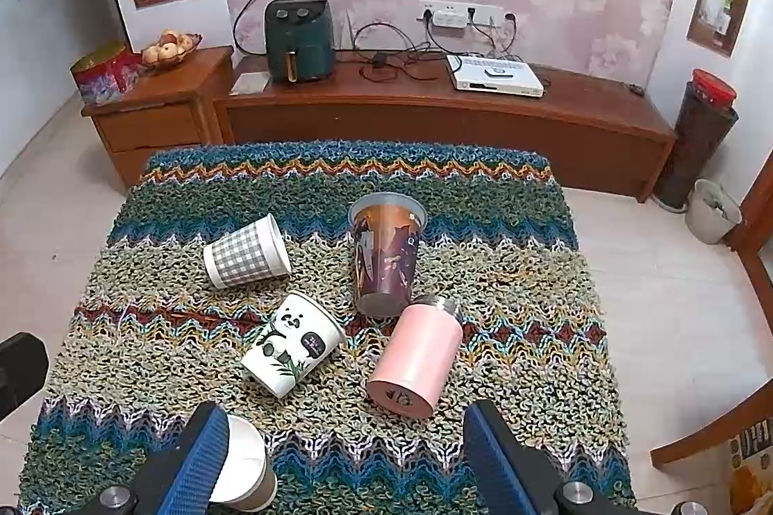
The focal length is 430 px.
Input: Suppose the robot picks up the white paper cup at (241, 464), then the pink bottle at (416, 357). Which way does its hand move between the picks, left or right?
1: right
2: left
Output: 1
Input: Which of the white paper cup at (241, 464) or the panda cup at (293, 343) leaves more empty space between itself and the bottom of the image?
1: the white paper cup
2: the panda cup
Output: 2
Input: Which direction, left or right, in the image should the panda cup at (293, 343) be carried to place it onto the pink bottle at (416, 357)?
1: left
2: right
Output: 2
Input: To tow the checked cup at (246, 251) toward the nearer side edge of the picture, do you pull it left?
1: yes
2: no
Output: 1
Input: If the arm adds an item to the left end of the row formed by the white paper cup at (241, 464) and the dark printed tumbler, which one does it go next to, the white paper cup at (241, 464) or the dark printed tumbler?
1: the dark printed tumbler
2: the white paper cup
Output: 2
Input: Coming at the dark printed tumbler from the same side as the checked cup at (246, 251): is that the right or left in the camera image?
1: right
2: left
Output: 2
